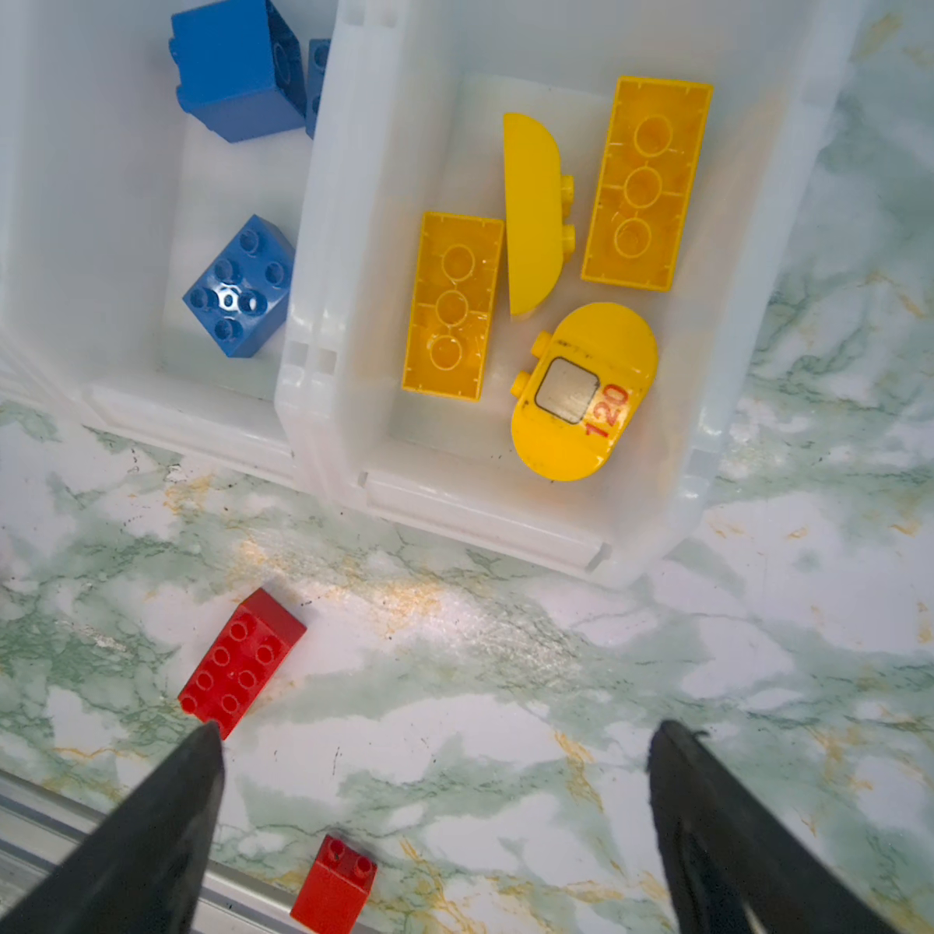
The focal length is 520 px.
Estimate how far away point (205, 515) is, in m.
0.265
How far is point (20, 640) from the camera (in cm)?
30.0
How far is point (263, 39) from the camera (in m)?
0.192
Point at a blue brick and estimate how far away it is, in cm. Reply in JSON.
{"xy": [239, 296], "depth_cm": 21.8}
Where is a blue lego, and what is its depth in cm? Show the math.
Pixel: (233, 47)
Endpoints: (181, 78), (301, 59)
Size in pixels = sqrt((301 - 181)^2 + (78 - 59)^2) = 121 px
Real size ≈ 4.6 cm
Depth = focal length * real size / size in pixels = 520 * 4.6 / 121 = 19.8 cm
